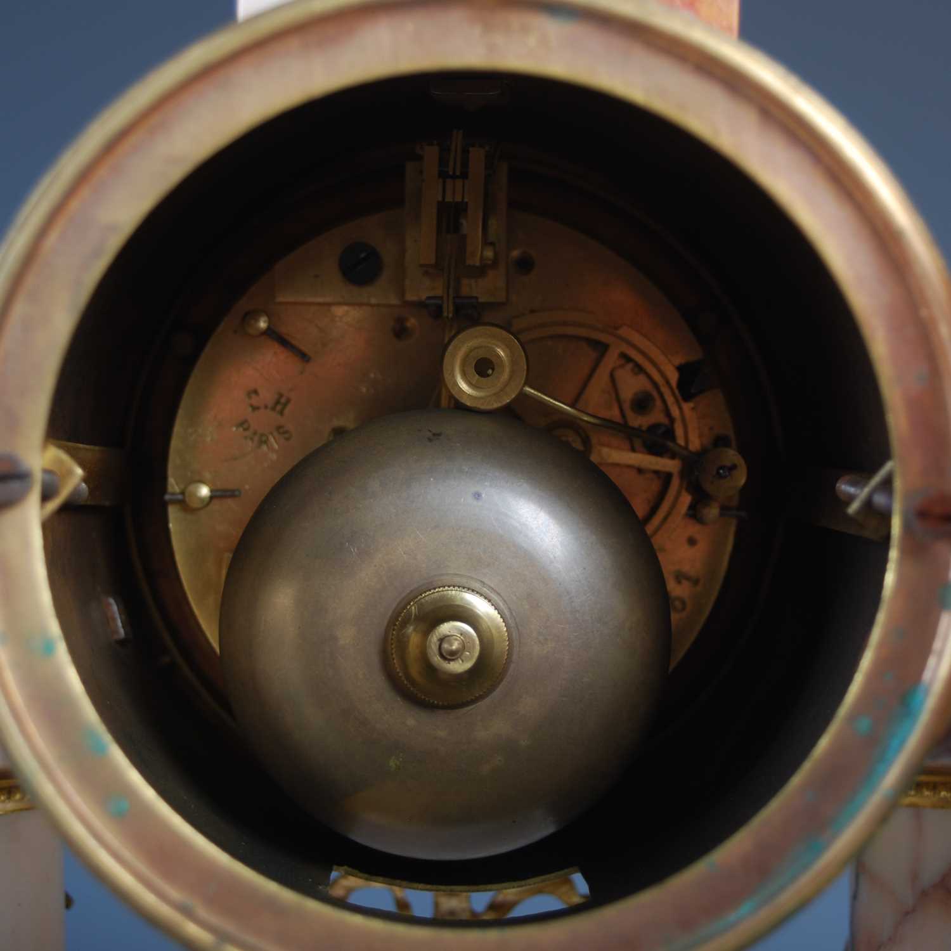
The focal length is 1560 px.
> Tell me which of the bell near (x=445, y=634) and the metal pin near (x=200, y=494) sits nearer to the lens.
the bell
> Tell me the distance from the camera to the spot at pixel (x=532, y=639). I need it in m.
about 0.200 metres
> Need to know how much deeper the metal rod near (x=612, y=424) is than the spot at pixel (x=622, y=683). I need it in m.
about 0.035 metres
